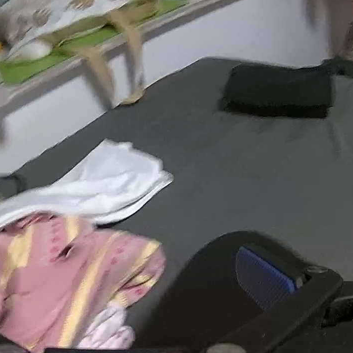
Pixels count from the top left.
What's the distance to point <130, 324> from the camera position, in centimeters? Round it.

39 cm

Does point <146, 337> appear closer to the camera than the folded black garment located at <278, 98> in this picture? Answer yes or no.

yes

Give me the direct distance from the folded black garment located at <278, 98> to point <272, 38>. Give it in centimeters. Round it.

73 cm

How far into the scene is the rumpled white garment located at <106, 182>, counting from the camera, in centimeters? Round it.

55 cm

